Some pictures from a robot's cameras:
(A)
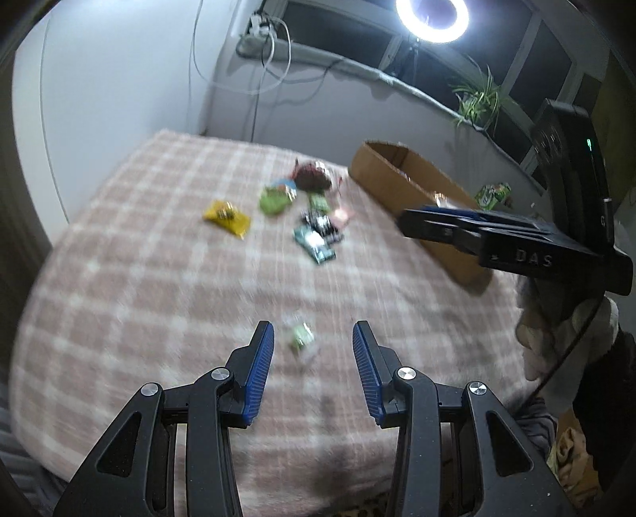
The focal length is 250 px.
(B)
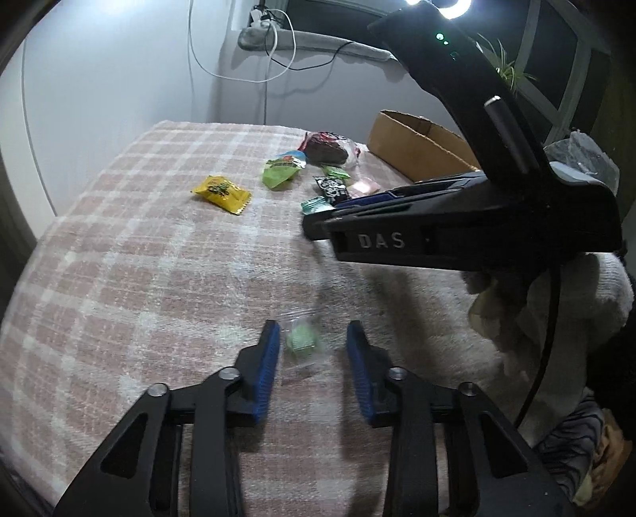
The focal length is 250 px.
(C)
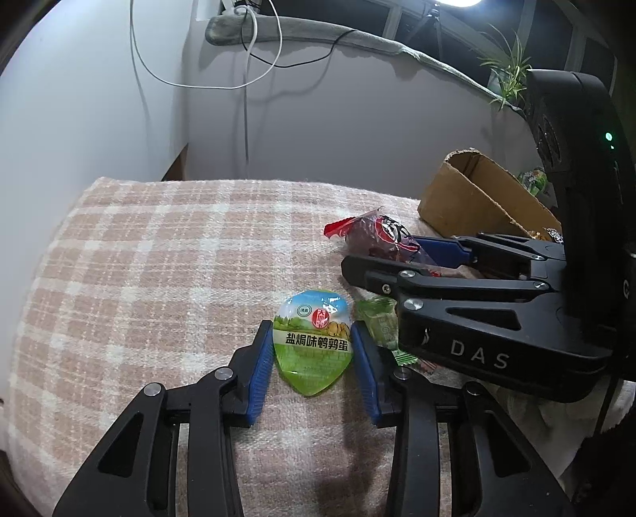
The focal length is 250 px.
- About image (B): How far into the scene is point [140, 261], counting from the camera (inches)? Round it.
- 5 inches.
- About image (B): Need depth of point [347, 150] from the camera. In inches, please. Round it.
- 10 inches.
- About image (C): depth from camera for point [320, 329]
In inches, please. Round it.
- 4 inches.
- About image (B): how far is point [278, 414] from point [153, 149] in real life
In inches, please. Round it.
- 12 inches.
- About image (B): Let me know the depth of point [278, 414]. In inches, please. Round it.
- 4 inches.
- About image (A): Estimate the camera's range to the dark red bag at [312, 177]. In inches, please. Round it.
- 12 inches.
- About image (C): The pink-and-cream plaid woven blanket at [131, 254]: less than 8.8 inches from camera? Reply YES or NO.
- YES.
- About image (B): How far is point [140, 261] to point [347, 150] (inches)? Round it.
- 9 inches.
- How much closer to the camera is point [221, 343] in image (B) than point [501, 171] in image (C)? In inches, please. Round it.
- 5 inches.
